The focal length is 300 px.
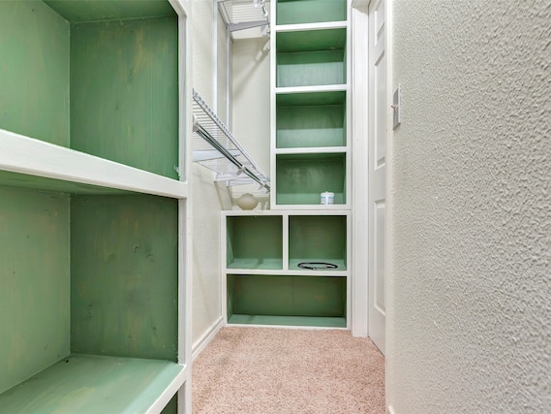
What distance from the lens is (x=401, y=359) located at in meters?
0.84

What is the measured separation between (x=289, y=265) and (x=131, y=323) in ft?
4.18

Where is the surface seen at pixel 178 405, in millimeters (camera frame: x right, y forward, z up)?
(-218, 667, -447)

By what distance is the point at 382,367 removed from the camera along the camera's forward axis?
50.6 inches

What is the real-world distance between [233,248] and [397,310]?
4.41ft

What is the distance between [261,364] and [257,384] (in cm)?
16

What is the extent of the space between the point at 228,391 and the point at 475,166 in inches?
42.9

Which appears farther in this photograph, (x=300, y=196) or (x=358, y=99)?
(x=300, y=196)

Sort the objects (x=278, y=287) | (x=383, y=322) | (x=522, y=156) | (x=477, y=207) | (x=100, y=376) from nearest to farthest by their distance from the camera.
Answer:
(x=522, y=156) < (x=477, y=207) < (x=100, y=376) < (x=383, y=322) < (x=278, y=287)

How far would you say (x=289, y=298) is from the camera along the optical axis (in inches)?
79.3

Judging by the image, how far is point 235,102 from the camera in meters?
2.12

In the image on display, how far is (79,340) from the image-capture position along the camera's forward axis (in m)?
0.69

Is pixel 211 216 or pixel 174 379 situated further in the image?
pixel 211 216

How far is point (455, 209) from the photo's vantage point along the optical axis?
1.80 ft

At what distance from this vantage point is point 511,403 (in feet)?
1.28

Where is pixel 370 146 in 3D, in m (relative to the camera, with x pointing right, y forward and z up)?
(0.52, 1.64, 0.33)

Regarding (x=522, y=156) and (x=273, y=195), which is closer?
(x=522, y=156)

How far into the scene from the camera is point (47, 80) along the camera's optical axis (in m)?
0.65

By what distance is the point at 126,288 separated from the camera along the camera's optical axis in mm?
673

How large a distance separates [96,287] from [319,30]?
1.77m

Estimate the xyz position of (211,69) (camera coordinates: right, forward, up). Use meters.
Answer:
(-0.37, 1.70, 0.79)

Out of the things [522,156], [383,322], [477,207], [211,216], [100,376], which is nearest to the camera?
[522,156]

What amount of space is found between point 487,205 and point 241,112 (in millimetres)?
1877
